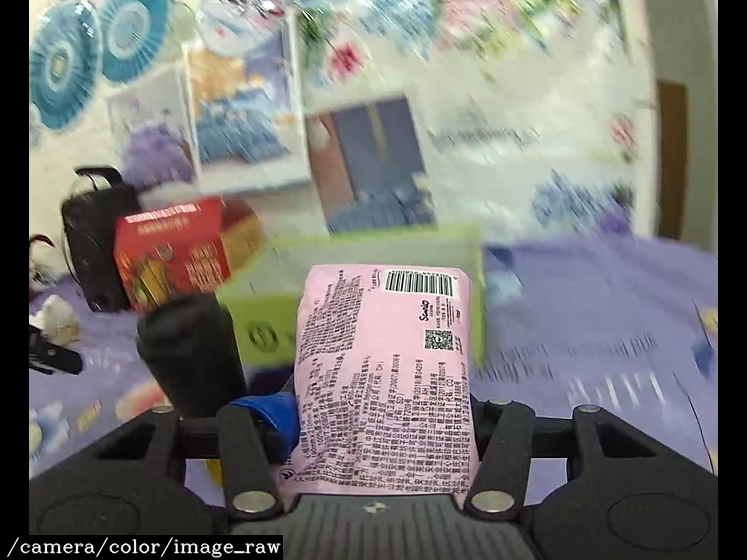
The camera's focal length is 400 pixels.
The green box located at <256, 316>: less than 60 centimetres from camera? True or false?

true

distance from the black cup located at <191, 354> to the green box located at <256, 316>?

12.9 centimetres

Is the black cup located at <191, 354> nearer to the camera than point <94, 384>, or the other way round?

the black cup located at <191, 354>

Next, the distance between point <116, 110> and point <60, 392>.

52.3 centimetres

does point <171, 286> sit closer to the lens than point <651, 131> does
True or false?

false

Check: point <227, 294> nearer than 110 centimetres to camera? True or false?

true

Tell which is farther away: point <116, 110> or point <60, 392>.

point <116, 110>

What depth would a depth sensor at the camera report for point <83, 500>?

4.6 centimetres

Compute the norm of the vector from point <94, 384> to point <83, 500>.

49.1 centimetres

